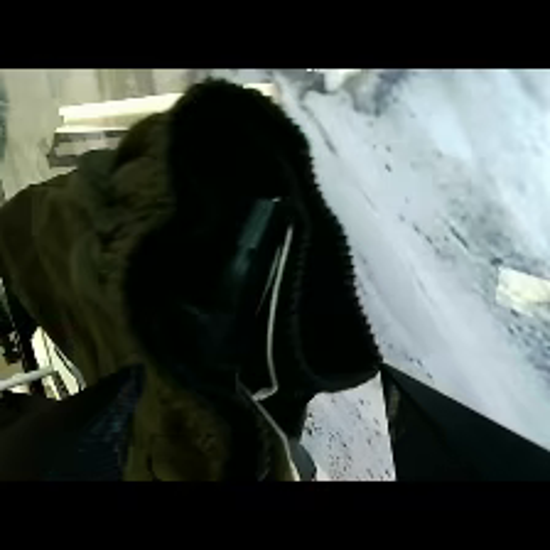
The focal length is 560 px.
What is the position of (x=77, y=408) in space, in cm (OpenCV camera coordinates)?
(-3.8, 2.4, 13.0)

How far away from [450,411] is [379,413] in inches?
4.99

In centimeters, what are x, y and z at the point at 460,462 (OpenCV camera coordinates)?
(4.5, 3.2, 11.6)

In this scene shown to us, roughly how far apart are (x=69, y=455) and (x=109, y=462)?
2.5 cm

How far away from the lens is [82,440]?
12.4 centimetres

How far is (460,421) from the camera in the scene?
12.4 cm

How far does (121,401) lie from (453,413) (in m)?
0.081

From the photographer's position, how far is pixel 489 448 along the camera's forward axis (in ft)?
0.366

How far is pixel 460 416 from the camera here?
0.127 meters

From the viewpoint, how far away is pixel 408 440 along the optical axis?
0.144 m

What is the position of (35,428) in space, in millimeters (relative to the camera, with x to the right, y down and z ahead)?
(-43, 26, 120)

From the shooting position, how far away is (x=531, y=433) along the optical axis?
176 millimetres

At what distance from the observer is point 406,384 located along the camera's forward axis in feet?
0.483

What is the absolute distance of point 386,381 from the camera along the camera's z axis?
15.9cm

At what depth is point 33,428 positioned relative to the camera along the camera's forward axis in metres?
0.120
